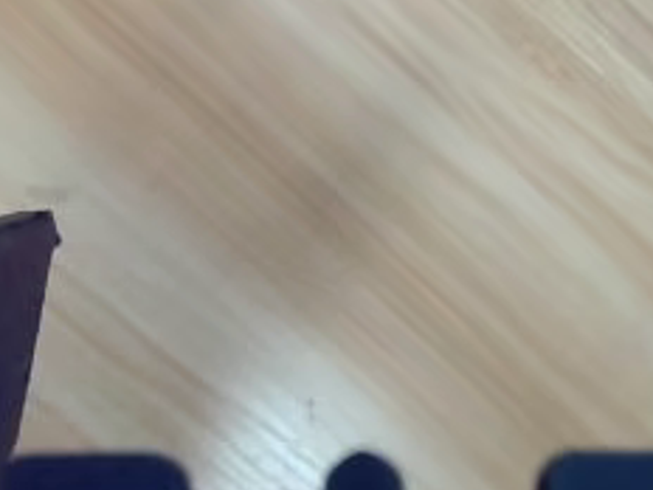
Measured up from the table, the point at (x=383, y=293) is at 0 mm.
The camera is 299 mm above the table.
